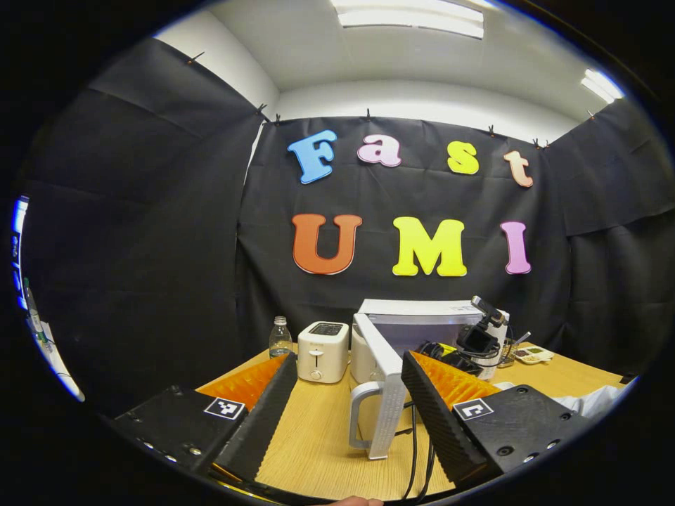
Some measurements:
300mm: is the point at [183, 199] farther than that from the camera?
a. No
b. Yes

b

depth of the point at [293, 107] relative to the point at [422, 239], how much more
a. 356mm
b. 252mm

a

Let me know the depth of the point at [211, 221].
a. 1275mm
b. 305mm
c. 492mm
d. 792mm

d

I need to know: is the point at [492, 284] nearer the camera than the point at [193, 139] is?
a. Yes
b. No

b

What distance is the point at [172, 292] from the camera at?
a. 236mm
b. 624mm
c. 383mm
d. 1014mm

b

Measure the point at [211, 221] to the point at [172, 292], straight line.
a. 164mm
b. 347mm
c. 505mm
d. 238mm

b

